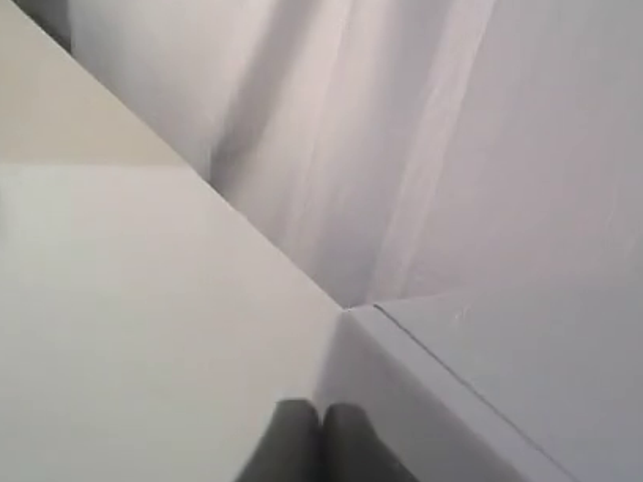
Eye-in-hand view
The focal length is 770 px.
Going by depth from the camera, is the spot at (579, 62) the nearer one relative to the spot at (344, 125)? Yes.
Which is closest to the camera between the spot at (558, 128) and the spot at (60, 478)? The spot at (60, 478).
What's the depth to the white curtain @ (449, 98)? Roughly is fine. 94 cm.
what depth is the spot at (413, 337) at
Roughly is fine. 50 cm.
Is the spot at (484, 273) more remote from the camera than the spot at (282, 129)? No.
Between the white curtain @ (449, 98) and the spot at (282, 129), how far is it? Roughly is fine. 35 cm.
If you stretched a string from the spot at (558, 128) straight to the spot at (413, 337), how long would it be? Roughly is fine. 43 cm.
